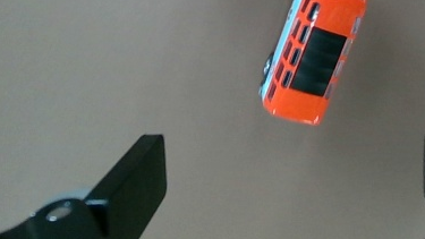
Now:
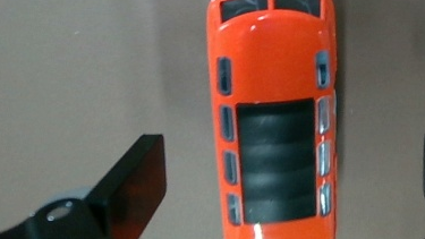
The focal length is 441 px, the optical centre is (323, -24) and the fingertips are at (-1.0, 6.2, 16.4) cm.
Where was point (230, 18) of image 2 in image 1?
out of view
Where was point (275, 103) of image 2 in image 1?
[330, 32]
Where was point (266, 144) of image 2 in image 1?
[317, 50]
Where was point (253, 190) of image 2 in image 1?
[300, 72]
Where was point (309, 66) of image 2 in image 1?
[351, 21]
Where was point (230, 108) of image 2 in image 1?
[309, 27]
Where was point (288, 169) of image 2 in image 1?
[321, 66]
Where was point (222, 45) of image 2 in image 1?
out of view
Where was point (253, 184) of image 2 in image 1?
[302, 68]
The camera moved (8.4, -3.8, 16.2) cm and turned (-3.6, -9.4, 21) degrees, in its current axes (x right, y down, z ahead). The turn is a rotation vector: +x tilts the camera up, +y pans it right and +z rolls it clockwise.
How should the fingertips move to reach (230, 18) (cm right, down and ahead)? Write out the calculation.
Match in image 1: out of view, so can't triangulate
Estimated depth ≈ 15.6 cm
Right of the camera = (x - centre x) · depth / focal length = (230 - 323) · 15.6 / 441 = -3.3 cm
Down from the camera = (y - centre y) · depth / focal length = (18 - (-24)) · 15.6 / 441 = 1.5 cm
Offset = (right, down, depth) - fingertips = (-3.3, 1.5, 15.6) - (-1.0, 6.2, 16.4) = (-2.3, -4.7, -0.8) cm
Would closing now pinch that exact spot? no
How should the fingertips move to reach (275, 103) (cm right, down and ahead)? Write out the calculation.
Match in image 1: (330, 32)
Lens distortion: small
With the camera's turn undone = (330, 32) rotated by (3.6, 9.4, -21) degrees = (416, -14)
Parallax in x = 416 - 275 = 141 px
Pixels from centre = 416 - 323 = 93 px
Depth = (focal length · move right - pixels from centre · move ahead) / parallax = (441 · 8.4 - 93 · 16.2) / 141 = (3704.4 - 1506.6) / 141 = 2197.8 / 141 = 15.6 cm
Right of the camera = (x - centre x) · depth / focal length = (275 - 323) · 15.6 / 441 = -1.7 cm
Down from the camera = (y - centre y) · depth / focal length = (103 - (-24)) · 15.6 / 441 = 4.5 cm
Offset = (right, down, depth) - fingertips = (-1.7, 4.5, 15.6) - (-1.0, 6.2, 16.4) = (-0.7, -1.7, -0.8) cm
Would closing now pinch that exact spot? no
